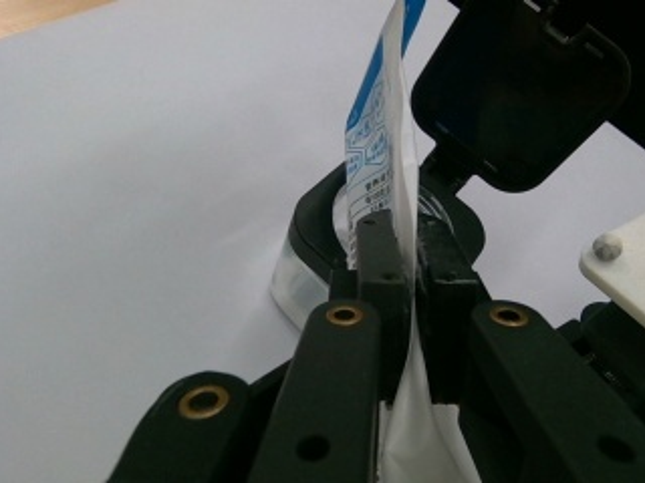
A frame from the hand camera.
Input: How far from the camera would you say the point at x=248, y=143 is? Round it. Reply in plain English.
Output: The point at x=248, y=143 sits about 30 centimetres away.
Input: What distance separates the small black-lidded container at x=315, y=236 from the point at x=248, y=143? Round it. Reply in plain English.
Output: Around 14 centimetres.
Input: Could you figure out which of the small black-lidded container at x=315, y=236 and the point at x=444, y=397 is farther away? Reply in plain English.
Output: The small black-lidded container at x=315, y=236 is further away.
